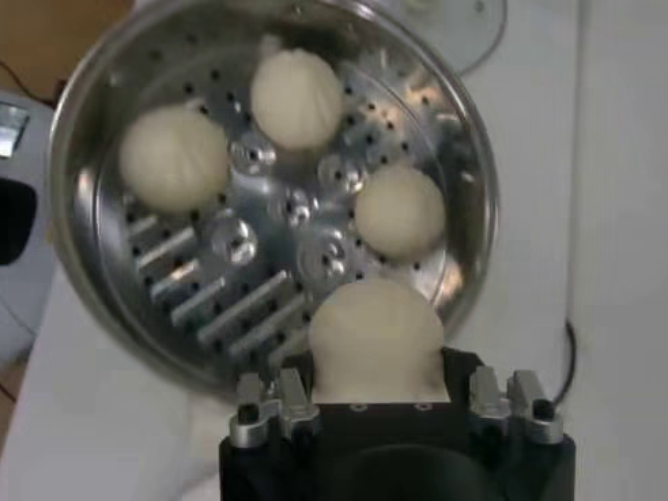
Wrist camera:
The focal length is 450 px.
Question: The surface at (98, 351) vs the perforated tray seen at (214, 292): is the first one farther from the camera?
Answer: yes

